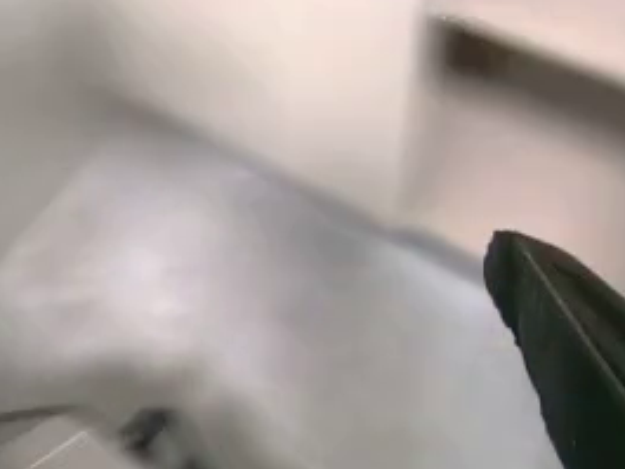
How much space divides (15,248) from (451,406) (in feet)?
1.881

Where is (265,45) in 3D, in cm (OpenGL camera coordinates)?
(-4.1, 15.6, -65.0)

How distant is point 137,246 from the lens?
967 mm

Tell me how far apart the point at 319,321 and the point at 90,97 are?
0.402m

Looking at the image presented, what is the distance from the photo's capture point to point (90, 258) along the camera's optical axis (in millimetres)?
962

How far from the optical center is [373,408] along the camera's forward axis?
871 millimetres

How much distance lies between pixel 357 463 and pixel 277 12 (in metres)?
0.488

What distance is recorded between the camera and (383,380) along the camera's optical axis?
2.901ft

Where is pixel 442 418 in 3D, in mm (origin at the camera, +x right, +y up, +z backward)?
(134, -198, -866)

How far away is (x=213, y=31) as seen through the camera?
2.235 ft

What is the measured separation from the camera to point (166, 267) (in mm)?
952

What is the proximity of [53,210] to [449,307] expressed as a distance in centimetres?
51.5

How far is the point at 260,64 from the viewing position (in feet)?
2.229

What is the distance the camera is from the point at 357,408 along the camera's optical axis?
2.859 ft

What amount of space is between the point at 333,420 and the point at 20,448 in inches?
14.53

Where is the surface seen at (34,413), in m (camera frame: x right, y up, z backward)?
(-0.238, -0.155, -0.626)

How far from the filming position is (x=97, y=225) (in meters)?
0.983

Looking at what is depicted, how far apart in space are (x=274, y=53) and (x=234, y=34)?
0.135 feet
